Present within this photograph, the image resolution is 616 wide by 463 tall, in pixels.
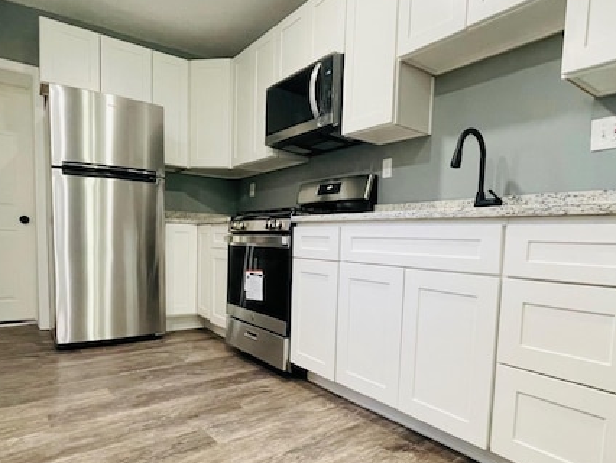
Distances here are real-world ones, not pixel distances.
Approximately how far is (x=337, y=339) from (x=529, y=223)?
3.36 ft

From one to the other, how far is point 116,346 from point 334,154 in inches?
80.6

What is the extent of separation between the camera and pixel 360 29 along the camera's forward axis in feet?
7.37

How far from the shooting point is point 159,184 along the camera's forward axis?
3072mm

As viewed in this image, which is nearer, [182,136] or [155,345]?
[155,345]

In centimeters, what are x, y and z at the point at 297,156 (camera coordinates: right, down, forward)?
(-8, -52, 300)

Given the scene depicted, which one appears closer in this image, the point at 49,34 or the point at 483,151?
the point at 483,151

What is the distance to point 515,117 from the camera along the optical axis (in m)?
1.84

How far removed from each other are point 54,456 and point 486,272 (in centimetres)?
161

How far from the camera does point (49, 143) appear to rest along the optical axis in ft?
9.10

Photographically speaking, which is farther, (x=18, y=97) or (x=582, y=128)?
(x=18, y=97)

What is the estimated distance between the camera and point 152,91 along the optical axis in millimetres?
3398

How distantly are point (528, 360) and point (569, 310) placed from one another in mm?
195

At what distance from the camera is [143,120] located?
9.89 feet

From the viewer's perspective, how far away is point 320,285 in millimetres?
2041

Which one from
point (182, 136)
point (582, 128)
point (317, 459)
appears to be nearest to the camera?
point (317, 459)

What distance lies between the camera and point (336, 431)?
1578mm

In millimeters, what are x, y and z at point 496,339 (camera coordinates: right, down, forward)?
(608, 352, 1257)

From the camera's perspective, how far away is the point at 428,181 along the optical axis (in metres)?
2.19

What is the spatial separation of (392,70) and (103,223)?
6.98ft

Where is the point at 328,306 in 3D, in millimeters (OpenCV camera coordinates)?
(104, 379, 1971)

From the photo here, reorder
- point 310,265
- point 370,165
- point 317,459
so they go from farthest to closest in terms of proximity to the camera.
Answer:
point 370,165, point 310,265, point 317,459

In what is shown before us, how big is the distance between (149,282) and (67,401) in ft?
4.11
